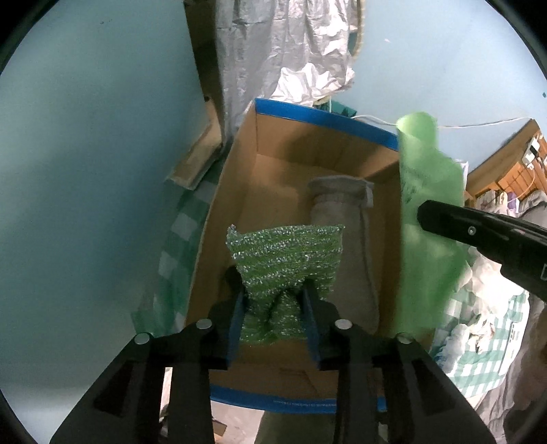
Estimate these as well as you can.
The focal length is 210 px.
Give the depth of point (406, 155) relative to the camera. Give it in centimetres. Just the number.
10.3
Which of point (386, 152) and point (142, 150) is at the greater distance from the camera?
point (386, 152)
Say which is more distant from the camera: point (198, 182) or point (441, 189).
point (198, 182)
Assess if point (210, 214) is at a larger distance from the camera than point (339, 124). Answer yes or no.
no
what's the real distance point (441, 189) to point (210, 214)
Give it in centimetres. Just the number.
16.9
How far do you reckon point (198, 182) is from point (142, 150) (centimetres)? Just the number.
10.2
